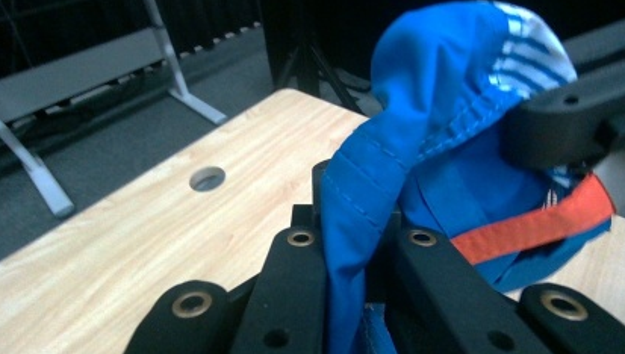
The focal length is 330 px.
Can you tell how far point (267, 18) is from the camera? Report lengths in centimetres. 138.5 centimetres
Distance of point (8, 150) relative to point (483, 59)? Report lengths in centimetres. 210.7 centimetres
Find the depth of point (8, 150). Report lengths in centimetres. 155.9 centimetres
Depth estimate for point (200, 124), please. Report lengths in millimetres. 1623 millimetres
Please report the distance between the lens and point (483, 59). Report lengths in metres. 0.082 metres
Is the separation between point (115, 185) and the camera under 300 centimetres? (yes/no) Yes
